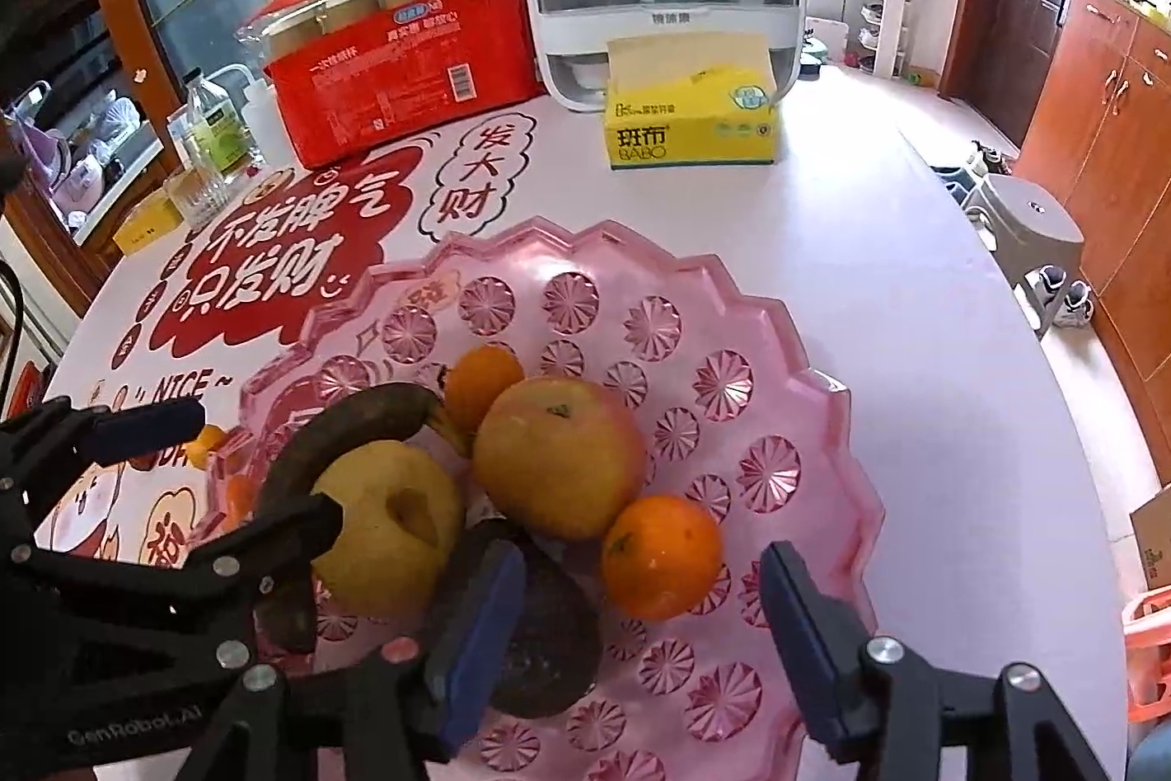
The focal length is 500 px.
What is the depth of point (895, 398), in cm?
24.7
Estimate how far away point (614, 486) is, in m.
0.175
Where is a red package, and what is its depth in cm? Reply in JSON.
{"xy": [453, 54], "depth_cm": 38.7}
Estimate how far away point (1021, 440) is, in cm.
22.7
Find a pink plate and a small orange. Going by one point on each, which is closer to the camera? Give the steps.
Pink plate: pixel (686, 736), depth: about 13.8 cm
Small orange: pixel (663, 545), depth: about 16.0 cm
Compare the depths: 13.8 < 16.0
Answer: pink plate
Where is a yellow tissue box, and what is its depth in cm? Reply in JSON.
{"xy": [686, 99], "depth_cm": 32.7}
